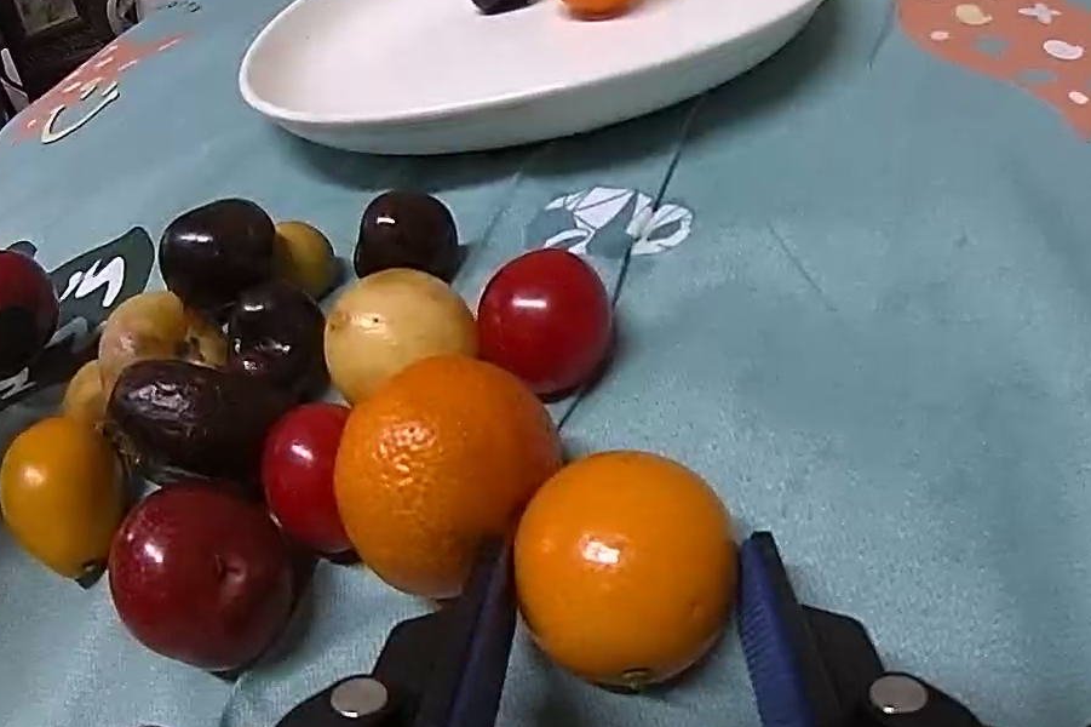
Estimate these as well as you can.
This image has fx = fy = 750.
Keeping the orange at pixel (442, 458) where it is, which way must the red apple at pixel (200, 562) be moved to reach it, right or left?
right

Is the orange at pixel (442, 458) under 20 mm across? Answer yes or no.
no

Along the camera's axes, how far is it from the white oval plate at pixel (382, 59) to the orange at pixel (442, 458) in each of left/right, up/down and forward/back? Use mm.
right 83 mm / down 155 mm / back 190 mm

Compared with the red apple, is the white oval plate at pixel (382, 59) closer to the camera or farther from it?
farther

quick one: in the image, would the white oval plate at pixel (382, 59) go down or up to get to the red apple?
down

